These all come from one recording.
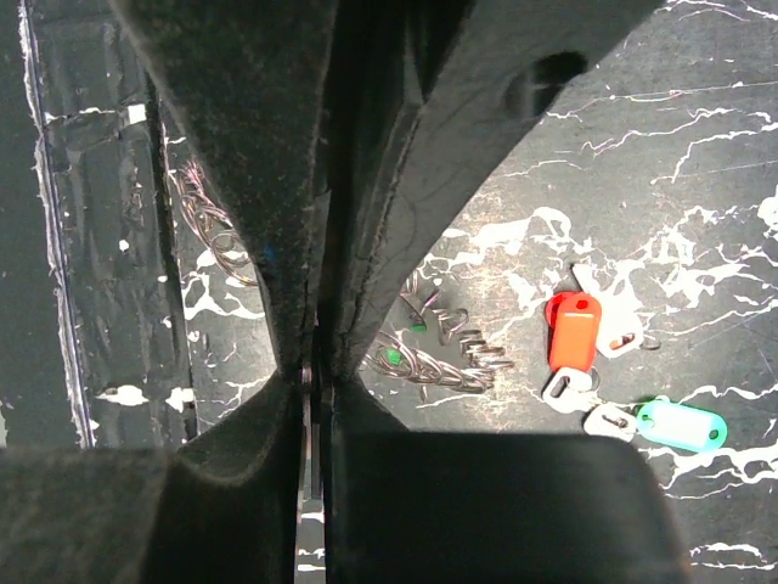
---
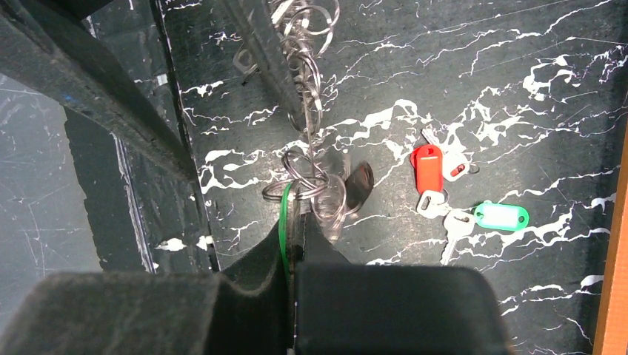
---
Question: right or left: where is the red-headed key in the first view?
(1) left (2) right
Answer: (2)

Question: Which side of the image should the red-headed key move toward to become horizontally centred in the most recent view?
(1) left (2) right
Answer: (1)

